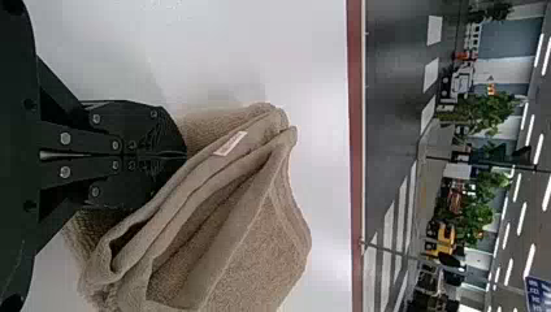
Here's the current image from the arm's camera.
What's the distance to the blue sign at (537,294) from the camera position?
2.47 m.
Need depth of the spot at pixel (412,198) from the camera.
6.13 m.
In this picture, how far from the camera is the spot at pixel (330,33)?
0.39 m.
